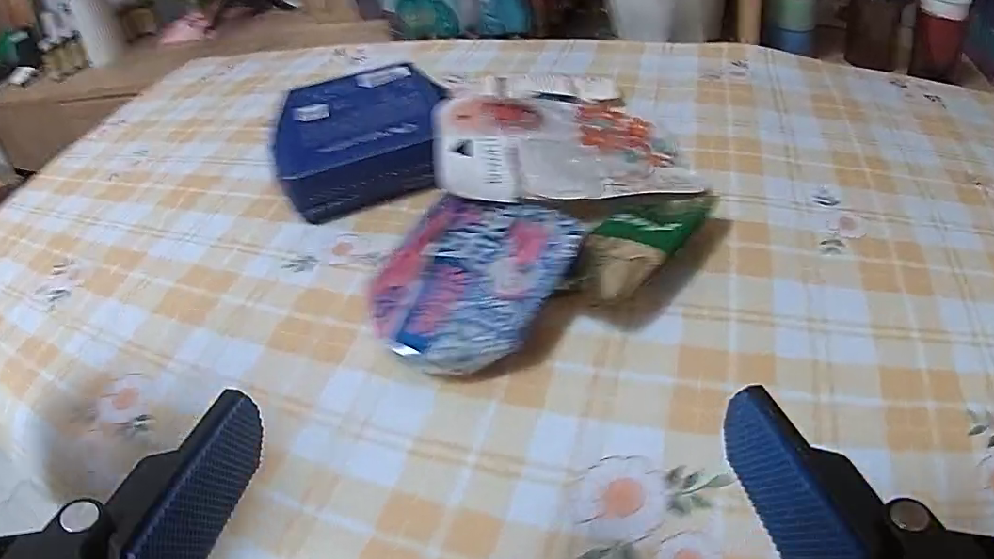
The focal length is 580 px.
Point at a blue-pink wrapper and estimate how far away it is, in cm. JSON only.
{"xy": [472, 277], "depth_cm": 29.3}
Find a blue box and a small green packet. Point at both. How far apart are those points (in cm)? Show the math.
Blue box: at (359, 145), depth ≈ 38.0 cm
Small green packet: at (636, 248), depth ≈ 29.1 cm
Difference in the image plane ≈ 17.7 cm
Depth difference = 38.0 − 29.1 = 8.9 cm
Straight-line distance = √(difference in the image plane² + depth difference²) = √(17.7² + 8.9²) = 19.8 cm
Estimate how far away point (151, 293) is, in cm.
34.7
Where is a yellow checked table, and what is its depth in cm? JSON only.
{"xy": [919, 291], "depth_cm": 26.7}
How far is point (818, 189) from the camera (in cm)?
35.2
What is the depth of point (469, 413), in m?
0.253
